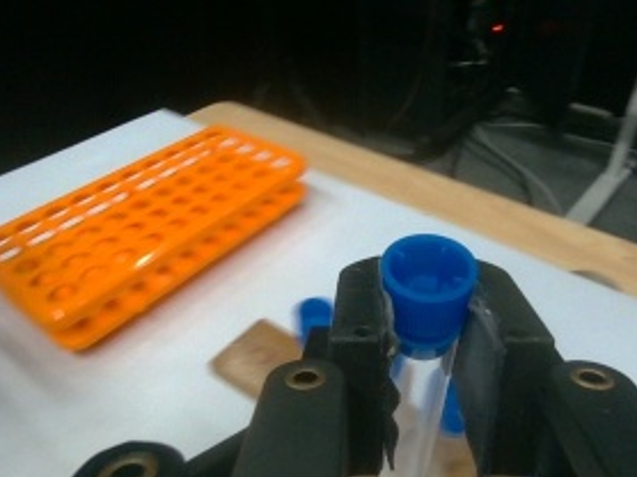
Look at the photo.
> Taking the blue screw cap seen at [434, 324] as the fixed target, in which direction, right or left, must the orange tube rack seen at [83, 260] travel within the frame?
Right.
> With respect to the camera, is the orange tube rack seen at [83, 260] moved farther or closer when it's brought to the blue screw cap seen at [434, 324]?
Closer.
